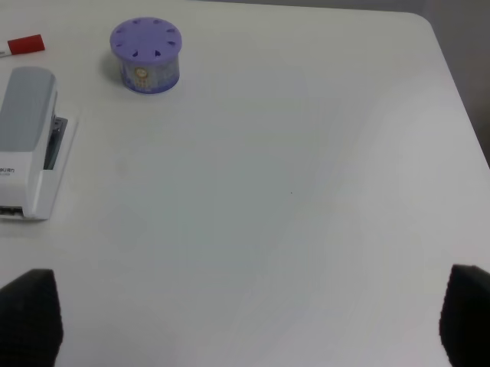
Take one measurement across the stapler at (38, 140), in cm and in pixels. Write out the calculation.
True span ≈ 13.7 cm
Edge pixels: (38, 67), (38, 219)
Span in the image = 219 - 67 = 152 px
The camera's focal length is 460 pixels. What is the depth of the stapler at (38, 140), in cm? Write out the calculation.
Distance from the camera = focal length × true span / span in the image = 460 × 13.7 / 152 = 41.5 cm
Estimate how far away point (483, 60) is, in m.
0.820
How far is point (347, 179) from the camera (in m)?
0.471
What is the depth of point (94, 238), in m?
0.412
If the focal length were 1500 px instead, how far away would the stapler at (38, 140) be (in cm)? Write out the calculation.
Distance from the camera = focal length × true span / span in the image = 1500 × 13.7 / 152 = 135.2 cm
